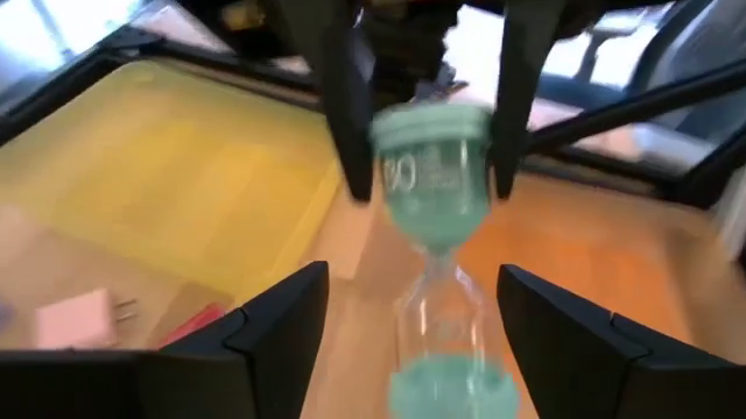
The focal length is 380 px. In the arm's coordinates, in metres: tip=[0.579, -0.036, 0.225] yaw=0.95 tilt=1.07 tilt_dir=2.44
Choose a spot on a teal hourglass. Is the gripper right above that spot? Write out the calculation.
Teal hourglass: pixel (434, 221)
Going straight down, the gripper lands: below the image
Error right in the image ≈ 0.008 m
Error up in the image ≈ 0.019 m
Image right, in the arm's axes = (cos(yaw), sin(yaw)) = (cos(0.95), sin(0.95)) = (0.582, 0.813)
Image up, in the arm's axes = (-sin(yaw), cos(yaw)) = (-0.813, 0.582)
Move = error right · image right + error up · image up = 0.008 · (0.582, 0.813) + 0.019 · (-0.813, 0.582) = (-0.011, 0.018) m
Target = tip + move = (0.579, -0.036) + (-0.011, 0.018) = (0.568, -0.018) m
Length of the move = √((-0.011)² + 0.018²) = 0.021 m
Lined up (within 0.02 m)? 0.021 ≥ 0.02, so no
